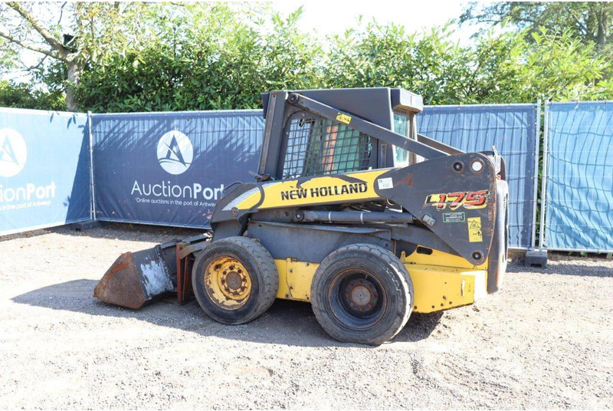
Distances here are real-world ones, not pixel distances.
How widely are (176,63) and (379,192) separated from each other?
363 inches

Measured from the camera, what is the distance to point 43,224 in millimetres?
10453

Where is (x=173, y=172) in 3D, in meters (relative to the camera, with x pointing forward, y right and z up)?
(10.54, -2.56, 0.63)

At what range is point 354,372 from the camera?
4.23 m

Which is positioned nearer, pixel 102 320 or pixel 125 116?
pixel 102 320

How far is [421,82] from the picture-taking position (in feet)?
34.1

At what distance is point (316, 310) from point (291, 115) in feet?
6.39

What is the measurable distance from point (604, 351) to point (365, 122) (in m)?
2.92

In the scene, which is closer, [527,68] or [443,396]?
[443,396]

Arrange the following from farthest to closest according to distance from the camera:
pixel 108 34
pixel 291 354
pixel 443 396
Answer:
pixel 108 34 → pixel 291 354 → pixel 443 396

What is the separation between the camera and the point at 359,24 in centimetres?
1139

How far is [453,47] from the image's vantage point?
10391 mm

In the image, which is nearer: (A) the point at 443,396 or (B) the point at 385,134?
(A) the point at 443,396

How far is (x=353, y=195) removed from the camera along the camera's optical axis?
5070mm

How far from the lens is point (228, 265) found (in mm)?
5582

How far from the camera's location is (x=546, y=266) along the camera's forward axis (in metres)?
8.20

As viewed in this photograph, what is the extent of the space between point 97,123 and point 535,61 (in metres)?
8.70

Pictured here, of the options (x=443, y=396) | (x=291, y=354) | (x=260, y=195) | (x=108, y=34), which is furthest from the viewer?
(x=108, y=34)

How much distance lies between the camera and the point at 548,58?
393 inches

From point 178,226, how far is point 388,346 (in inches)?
259

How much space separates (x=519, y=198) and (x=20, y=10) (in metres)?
12.3

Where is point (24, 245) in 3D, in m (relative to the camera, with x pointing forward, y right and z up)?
(9.74, -5.01, -0.72)

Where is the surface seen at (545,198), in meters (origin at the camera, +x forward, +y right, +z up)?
(8.24, 3.60, 0.11)
